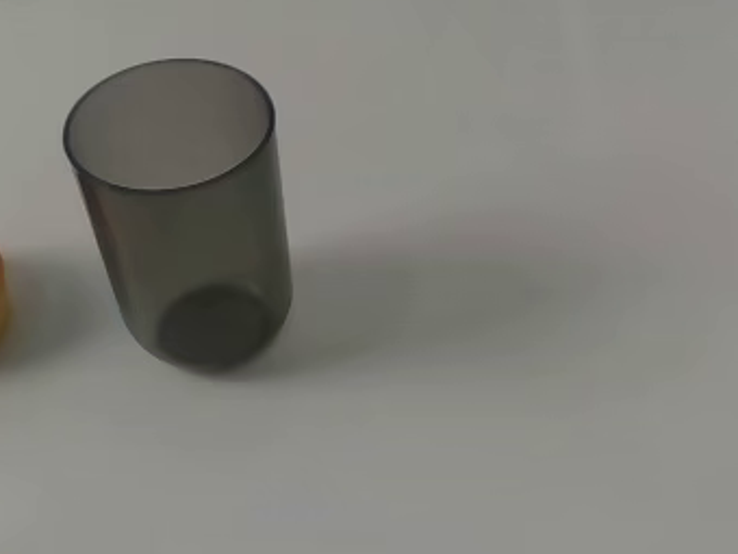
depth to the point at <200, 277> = 43 cm.
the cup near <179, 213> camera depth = 41 cm.
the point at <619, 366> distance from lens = 48 cm.
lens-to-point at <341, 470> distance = 45 cm.
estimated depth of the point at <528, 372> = 47 cm.
